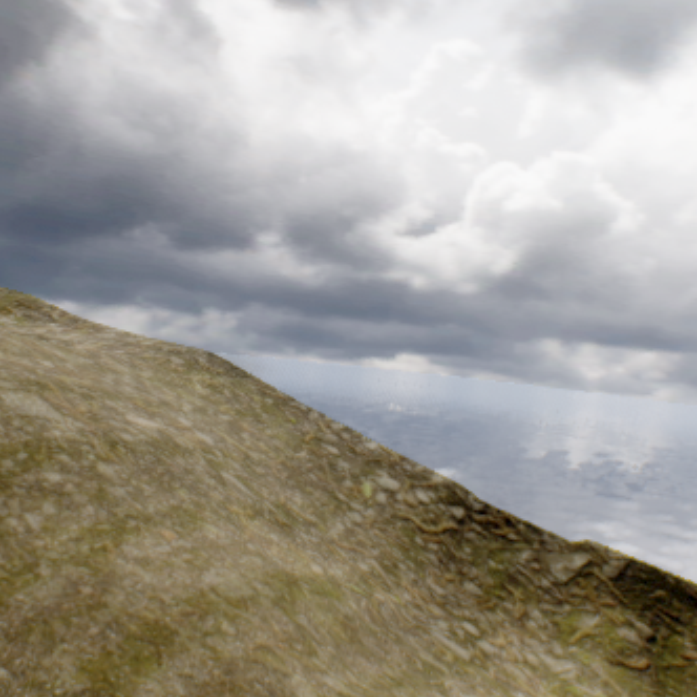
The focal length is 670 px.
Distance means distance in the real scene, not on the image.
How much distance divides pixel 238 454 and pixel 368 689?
13150 mm

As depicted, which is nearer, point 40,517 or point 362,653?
point 40,517

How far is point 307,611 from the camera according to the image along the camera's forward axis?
55.5ft

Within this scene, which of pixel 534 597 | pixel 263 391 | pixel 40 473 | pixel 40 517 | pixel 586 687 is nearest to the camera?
pixel 40 517

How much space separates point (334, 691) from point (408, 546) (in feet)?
49.5

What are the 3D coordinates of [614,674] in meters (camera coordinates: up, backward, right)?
(-10.70, -26.11, 8.76)

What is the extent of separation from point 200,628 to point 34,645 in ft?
10.1

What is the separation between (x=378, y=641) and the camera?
19.2 metres

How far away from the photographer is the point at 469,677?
21568 mm

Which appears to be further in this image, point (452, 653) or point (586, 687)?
point (586, 687)

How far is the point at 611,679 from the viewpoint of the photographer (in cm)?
2577

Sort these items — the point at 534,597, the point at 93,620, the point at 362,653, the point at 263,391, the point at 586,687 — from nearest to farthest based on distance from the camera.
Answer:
the point at 93,620 → the point at 362,653 → the point at 586,687 → the point at 534,597 → the point at 263,391

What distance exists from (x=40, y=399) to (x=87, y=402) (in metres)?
2.10

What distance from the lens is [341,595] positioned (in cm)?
2008

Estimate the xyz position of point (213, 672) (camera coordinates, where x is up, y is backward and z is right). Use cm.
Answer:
(-546, -1261, -244)

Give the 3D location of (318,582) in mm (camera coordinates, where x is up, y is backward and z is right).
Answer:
(-6169, -19720, -985)

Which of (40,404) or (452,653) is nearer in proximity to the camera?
(40,404)

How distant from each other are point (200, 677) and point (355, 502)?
1787 centimetres

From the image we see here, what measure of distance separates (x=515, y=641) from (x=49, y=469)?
17.7 metres

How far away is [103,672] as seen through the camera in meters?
11.6

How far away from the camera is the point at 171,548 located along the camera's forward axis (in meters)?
16.0

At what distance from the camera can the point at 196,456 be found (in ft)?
76.9

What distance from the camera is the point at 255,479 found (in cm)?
2556
